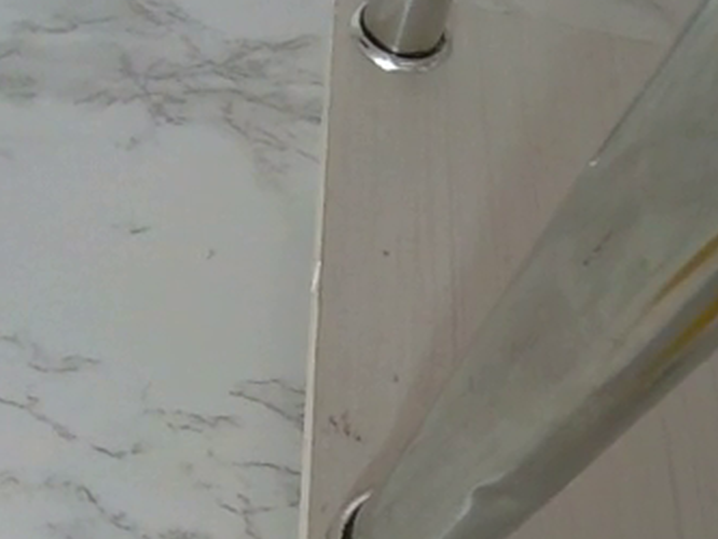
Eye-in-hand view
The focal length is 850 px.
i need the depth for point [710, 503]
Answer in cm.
About 19.9cm
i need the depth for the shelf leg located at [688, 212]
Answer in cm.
About 6.5cm
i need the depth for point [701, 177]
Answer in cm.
About 6.3cm
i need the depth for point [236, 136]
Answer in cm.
About 31.7cm
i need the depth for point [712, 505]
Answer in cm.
About 19.9cm
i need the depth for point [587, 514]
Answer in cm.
About 19.1cm
